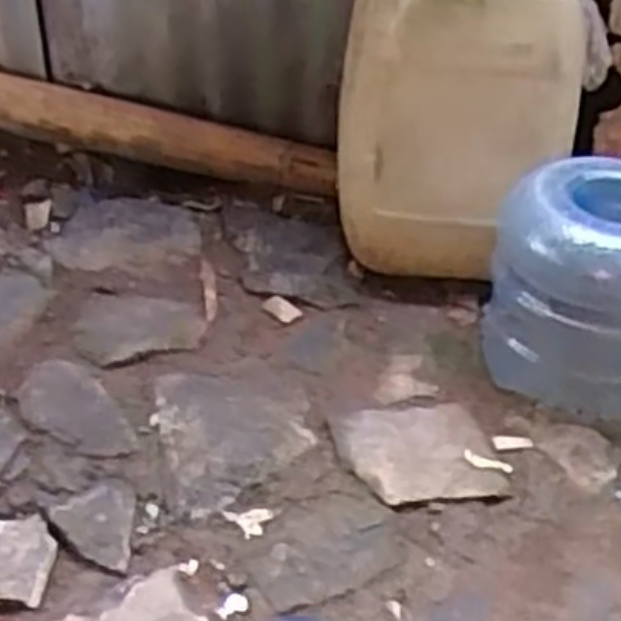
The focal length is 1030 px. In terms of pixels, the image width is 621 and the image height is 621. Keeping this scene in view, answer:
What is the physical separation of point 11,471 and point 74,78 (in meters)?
0.584

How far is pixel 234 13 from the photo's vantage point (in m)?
1.386

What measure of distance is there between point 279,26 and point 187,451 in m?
0.607

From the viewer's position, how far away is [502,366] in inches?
47.91

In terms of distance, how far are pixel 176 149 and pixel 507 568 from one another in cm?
72.1

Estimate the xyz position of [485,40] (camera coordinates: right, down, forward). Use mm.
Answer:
(201, -306, 1167)

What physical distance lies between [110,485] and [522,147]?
61.6cm

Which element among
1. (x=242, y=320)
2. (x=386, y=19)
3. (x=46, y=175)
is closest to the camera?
(x=386, y=19)

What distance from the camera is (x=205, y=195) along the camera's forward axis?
143.3cm

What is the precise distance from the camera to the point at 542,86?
3.927 ft

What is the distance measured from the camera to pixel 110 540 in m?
1.031

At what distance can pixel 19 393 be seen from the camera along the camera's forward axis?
1.171 m

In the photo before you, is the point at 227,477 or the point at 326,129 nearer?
the point at 227,477

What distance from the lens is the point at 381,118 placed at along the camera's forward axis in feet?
3.979

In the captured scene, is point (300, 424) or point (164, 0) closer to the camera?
point (300, 424)

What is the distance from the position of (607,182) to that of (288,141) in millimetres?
474

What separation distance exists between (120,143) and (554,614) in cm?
81.3

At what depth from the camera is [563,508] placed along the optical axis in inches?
43.31

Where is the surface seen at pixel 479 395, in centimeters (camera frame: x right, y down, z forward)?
(20.3, 10.2, 120.9)

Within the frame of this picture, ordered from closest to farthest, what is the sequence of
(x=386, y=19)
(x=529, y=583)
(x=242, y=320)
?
(x=529, y=583)
(x=386, y=19)
(x=242, y=320)

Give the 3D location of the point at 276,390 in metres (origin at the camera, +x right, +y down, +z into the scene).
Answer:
(-0.038, 0.094, 1.194)

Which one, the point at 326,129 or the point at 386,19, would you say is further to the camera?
the point at 326,129

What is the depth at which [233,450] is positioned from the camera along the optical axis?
1.105 m
